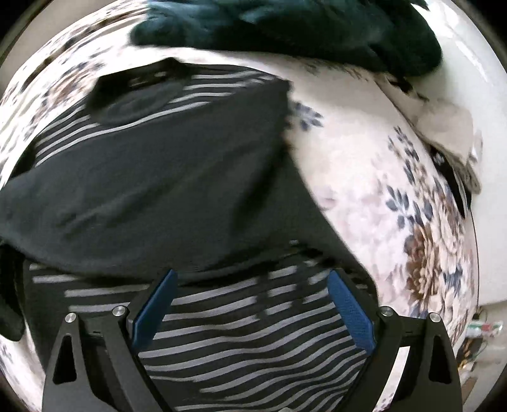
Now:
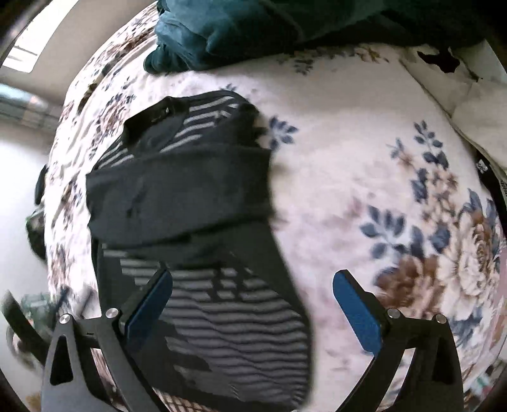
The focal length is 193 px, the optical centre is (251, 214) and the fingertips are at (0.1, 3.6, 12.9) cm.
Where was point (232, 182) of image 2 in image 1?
[271, 155]
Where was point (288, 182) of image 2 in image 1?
[325, 161]
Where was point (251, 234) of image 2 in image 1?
[301, 216]
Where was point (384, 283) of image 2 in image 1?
[409, 249]
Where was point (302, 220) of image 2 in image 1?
[347, 198]
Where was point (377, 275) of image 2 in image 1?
[404, 243]
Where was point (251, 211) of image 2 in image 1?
[295, 190]
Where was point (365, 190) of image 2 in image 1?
[380, 172]
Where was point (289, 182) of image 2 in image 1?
[326, 162]
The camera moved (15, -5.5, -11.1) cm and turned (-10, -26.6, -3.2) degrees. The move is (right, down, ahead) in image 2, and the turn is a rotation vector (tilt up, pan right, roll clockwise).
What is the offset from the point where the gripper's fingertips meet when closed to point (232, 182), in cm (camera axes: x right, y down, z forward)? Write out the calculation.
In image 1: (271, 155)
Lens distortion: small
Without the rotation = (271, 155) rotated by (10, 26.6, 3.2) degrees = (386, 104)
Parallax in x = 386 − 232 = 154 px
Pixels from centre = 386 − 251 = 135 px
Depth = (focal length × move right − pixels from centre × move ahead) / parallax = (193 × 15 − 135 × (-11.1)) / 154 = (2895 − (-1498.5)) / 154 = 4393.5 / 154 = 28.5 cm
Right of the camera = (x − centre x) × depth / focal length = (232 − 251) × 28.5 / 193 = -2.8 cm
Down from the camera = (y − centre y) × depth / focal length = (182 − 214) × 28.5 / 193 = -4.7 cm
From the fingertips = (right, down, depth) − fingertips = (-2.8, -4.7, 28.5) − (0.1, 3.6, 12.9) = (-2.9, -8.3, 15.6) cm
Would closing now pinch that exact spot? no
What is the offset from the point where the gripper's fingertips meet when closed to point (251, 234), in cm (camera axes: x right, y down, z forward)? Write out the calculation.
In image 1: (301, 216)
Lens distortion: small
Without the rotation = (301, 216) rotated by (10, 26.6, 3.2) degrees = (422, 184)
Parallax in x = 422 − 251 = 171 px
Pixels from centre = 422 − 251 = 171 px
Depth = (focal length × move right − pixels from centre × move ahead) / parallax = (193 × 15 − 171 × (-11.1)) / 171 = (2895 − (-1898.1)) / 171 = 4793.1 / 171 = 28.0 cm
Right of the camera = (x − centre x) × depth / focal length = (251 − 251) × 28.0 / 193 = 0.0 cm
Down from the camera = (y − centre y) × depth / focal length = (234 − 214) × 28.0 / 193 = 2.9 cm
From the fingertips = (right, down, depth) − fingertips = (0.0, 2.9, 28.0) − (0.1, 3.6, 12.9) = (-0.1, -0.7, 15.1) cm
Would closing now pinch that exact spot? no
